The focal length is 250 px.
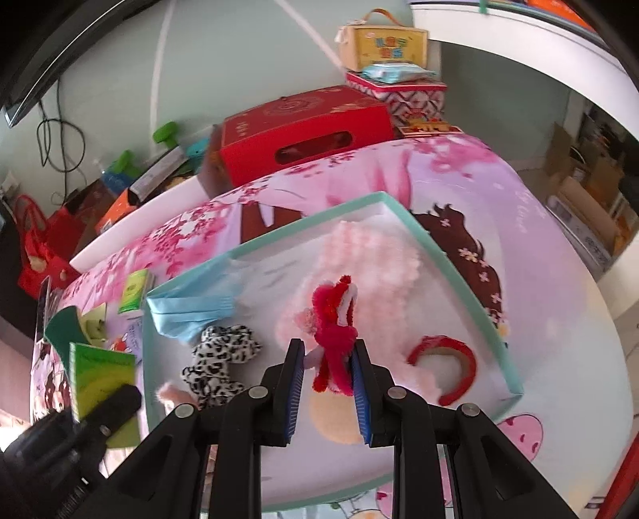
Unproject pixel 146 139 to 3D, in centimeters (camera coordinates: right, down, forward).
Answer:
(-48.2, -38.7, 45.3)

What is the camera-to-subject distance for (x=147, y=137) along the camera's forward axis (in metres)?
0.45

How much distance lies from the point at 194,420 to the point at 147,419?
16.4cm

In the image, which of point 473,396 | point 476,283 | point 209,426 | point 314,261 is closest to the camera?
point 209,426

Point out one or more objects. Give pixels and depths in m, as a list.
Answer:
- red fuzzy toy (333, 335): 0.112 m
- blue mask (191, 315): 0.176 m
- teal-rimmed tray (439, 293): 0.195 m

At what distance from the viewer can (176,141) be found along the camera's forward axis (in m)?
0.48

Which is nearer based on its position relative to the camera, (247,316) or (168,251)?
(247,316)

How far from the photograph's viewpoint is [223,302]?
0.606 ft

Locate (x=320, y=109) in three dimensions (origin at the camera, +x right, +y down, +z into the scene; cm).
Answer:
(-0.7, -33.2, 38.9)

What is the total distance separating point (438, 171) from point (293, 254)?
22.4 centimetres

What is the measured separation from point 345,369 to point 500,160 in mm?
388

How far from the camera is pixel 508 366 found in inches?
5.16

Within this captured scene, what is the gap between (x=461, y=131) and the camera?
1.397 feet

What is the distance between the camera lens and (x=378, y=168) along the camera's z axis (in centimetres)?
30.1

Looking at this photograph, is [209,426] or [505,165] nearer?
[209,426]

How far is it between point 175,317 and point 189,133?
0.59 m

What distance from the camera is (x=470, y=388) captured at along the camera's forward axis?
0.489 ft

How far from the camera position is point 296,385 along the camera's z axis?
9.1 centimetres
